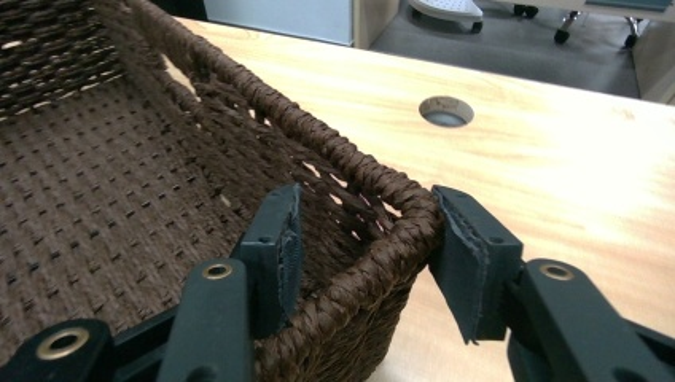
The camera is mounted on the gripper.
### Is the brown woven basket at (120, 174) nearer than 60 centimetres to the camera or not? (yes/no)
yes

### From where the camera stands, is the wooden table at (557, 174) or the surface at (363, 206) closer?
I'd say the surface at (363, 206).

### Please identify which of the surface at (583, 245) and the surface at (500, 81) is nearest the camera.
The surface at (583, 245) is closest.

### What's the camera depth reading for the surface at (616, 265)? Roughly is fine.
It's roughly 21 centimetres from the lens.

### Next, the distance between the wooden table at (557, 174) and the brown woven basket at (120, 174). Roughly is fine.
Looks like 33 centimetres.

